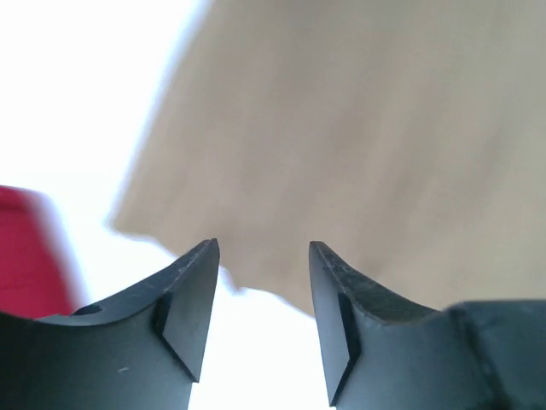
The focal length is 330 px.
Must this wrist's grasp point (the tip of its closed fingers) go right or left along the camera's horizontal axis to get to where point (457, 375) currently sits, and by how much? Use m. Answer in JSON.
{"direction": "right", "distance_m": 0.033}

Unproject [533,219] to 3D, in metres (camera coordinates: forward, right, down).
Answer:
(0.270, 0.211, 0.008)

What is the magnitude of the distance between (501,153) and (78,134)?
33.7cm

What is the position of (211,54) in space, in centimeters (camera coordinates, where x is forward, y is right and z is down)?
(24.8, -4.8, -11.6)

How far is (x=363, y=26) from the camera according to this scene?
23.8cm

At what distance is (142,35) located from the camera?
0.249m

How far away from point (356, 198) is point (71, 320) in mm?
235

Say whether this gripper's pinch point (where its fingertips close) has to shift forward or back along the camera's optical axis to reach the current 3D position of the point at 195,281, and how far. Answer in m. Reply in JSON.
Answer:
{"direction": "back", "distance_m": 0.023}

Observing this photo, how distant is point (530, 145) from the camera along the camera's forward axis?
0.833 ft

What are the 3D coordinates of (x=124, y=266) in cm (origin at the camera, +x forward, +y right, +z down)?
(29.9, -13.5, 5.1)

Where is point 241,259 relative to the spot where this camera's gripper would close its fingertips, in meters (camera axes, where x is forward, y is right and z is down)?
(0.141, -0.024, 0.027)

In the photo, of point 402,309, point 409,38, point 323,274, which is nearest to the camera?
point 402,309

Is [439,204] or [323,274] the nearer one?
[323,274]

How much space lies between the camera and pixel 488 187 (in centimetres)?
26.5

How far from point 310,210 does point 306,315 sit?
0.099 metres

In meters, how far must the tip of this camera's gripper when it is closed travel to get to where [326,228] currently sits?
0.139

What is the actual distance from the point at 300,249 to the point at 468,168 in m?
0.149

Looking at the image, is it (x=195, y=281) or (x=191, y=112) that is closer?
(x=195, y=281)

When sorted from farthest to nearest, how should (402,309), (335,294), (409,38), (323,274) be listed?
(409,38) > (323,274) > (335,294) > (402,309)

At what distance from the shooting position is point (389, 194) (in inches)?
10.64

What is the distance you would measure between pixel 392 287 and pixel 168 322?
0.217 ft

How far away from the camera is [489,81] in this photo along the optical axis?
0.243 m

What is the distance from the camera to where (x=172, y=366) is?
0.361 ft

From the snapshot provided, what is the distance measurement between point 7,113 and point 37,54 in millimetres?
57

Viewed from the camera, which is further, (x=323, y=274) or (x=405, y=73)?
(x=405, y=73)

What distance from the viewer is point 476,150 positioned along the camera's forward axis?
257mm

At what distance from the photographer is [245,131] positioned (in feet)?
0.857
